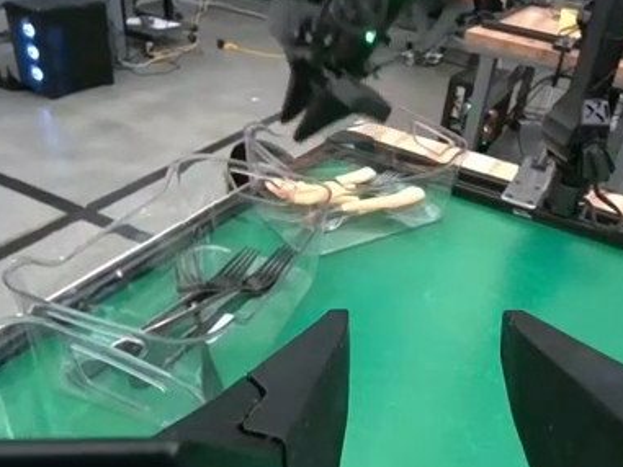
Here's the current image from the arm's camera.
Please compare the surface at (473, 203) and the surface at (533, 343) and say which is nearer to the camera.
the surface at (533, 343)

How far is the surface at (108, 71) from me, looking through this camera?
about 335.4 cm

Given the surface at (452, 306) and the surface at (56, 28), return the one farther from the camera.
the surface at (56, 28)

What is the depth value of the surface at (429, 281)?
about 58.5 cm

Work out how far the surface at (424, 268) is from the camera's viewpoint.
about 60.3 cm

